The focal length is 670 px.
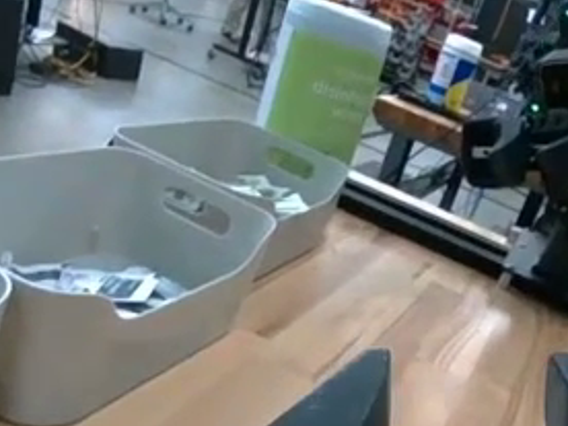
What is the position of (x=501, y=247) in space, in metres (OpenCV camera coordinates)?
(0.250, 0.039, 0.740)

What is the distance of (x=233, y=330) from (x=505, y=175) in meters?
0.264

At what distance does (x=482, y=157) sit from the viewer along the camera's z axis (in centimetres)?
58.2

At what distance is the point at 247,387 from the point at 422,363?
0.484ft

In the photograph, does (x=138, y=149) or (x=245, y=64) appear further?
(x=245, y=64)

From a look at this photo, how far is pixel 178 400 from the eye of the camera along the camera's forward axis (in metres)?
0.381

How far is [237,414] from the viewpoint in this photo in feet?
1.245

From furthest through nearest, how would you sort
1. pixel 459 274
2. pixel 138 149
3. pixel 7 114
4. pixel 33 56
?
pixel 33 56 > pixel 7 114 > pixel 459 274 > pixel 138 149

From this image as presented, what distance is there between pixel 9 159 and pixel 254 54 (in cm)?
493.9

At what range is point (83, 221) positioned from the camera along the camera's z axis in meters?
0.504

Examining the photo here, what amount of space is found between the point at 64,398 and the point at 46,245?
16.4cm

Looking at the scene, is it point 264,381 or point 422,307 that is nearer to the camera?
point 264,381

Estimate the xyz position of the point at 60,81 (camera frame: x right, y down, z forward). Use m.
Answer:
(-1.287, -0.767, 4.379)

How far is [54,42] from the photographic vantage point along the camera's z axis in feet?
15.219

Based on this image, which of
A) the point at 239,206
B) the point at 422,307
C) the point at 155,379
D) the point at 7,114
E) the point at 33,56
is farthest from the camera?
the point at 33,56

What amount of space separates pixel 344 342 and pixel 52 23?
4670 mm

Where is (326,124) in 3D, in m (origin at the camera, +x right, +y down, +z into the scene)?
(0.046, -0.089, 0.691)

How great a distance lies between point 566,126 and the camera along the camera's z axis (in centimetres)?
53.6

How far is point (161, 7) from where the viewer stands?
5.526 m

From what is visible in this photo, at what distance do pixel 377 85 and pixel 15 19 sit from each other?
11.530 feet

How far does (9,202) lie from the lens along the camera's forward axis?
0.443 metres

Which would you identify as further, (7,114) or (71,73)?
(71,73)

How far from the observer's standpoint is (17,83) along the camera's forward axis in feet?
13.575
